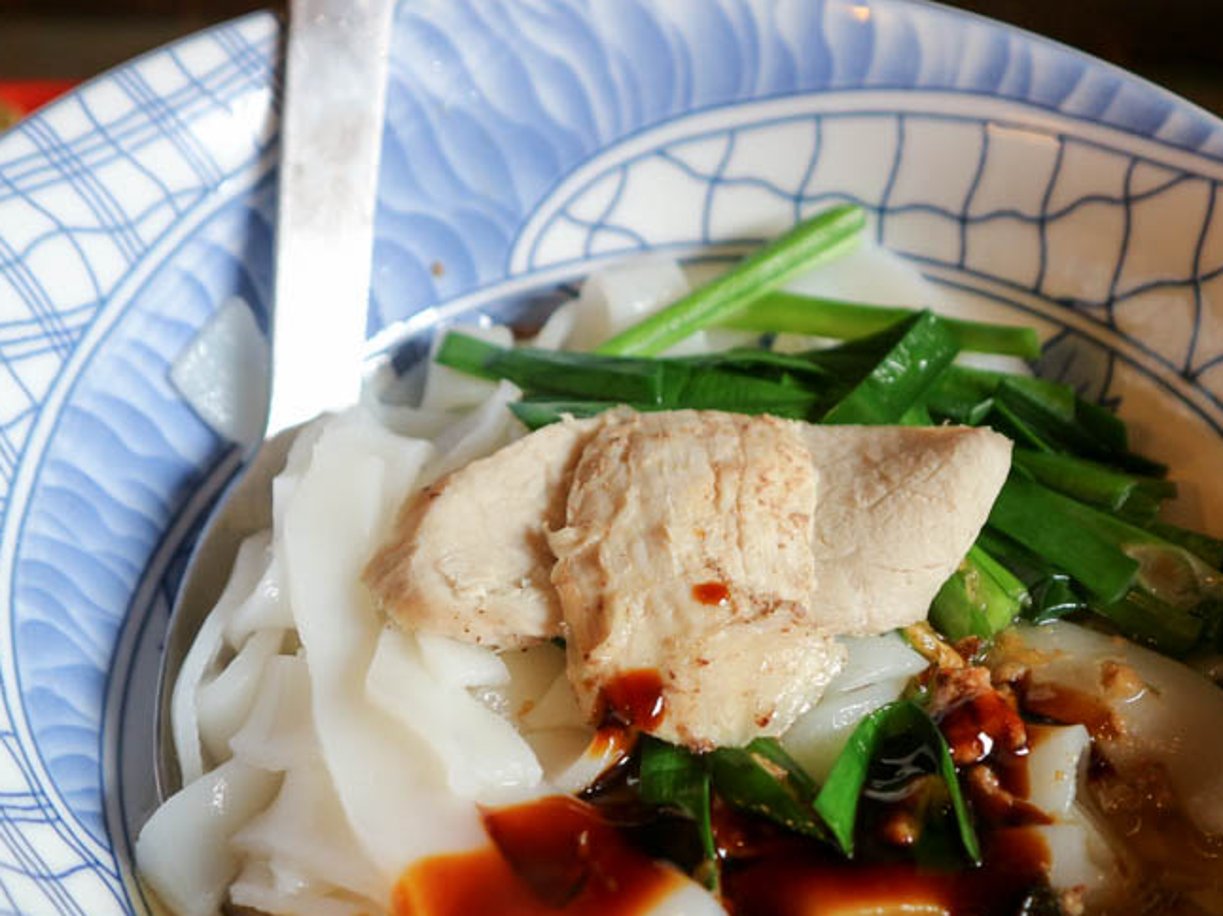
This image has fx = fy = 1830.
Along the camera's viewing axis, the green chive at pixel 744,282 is 8 in out.
